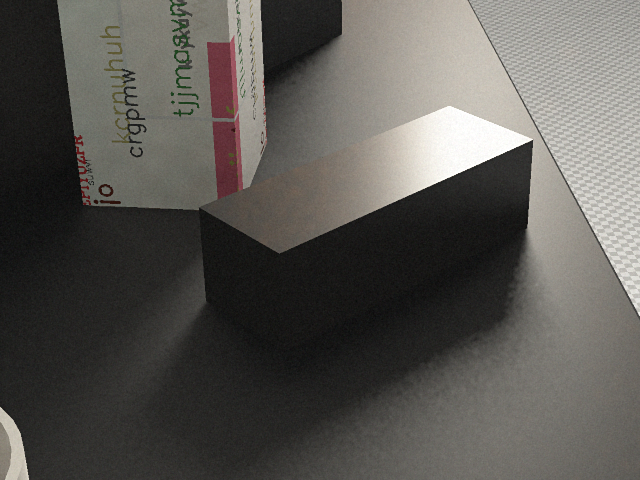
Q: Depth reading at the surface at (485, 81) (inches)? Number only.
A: 28.2
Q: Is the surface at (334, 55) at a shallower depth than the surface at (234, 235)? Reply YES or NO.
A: NO.
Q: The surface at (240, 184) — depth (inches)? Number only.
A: 23.1
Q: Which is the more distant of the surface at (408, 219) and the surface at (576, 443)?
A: surface at (408, 219)
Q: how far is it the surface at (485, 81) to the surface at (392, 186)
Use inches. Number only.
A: 8.7
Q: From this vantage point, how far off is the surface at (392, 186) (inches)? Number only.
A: 20.3
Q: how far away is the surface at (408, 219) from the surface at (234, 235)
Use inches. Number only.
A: 2.8
